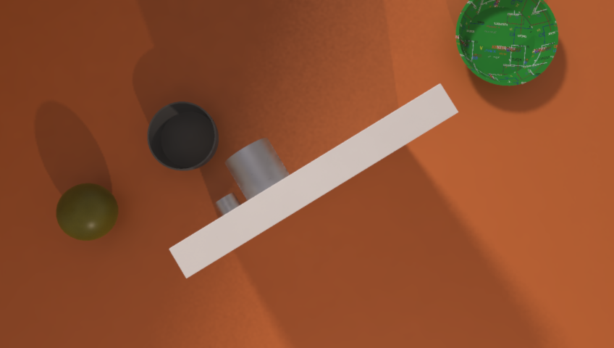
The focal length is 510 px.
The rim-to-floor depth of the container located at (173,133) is 3 centimetres.
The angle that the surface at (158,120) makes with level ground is 85°.
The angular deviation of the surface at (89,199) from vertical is 54°.
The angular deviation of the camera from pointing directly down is 3°.
